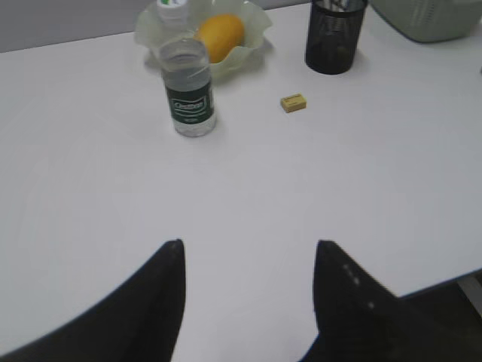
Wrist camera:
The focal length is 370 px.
Question: From the camera's view, which side of the yellow eraser near [295, 102] should you push, left or right, to slide it toward the bottle near [183, 58]? Answer in JSON.
Answer: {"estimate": "right"}

Question: Sliding the yellow eraser near [295, 102] straight sideways in the image until it meets the bottle near [183, 58], which direction would it travel: left or right? Answer in JSON.
Answer: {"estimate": "left"}

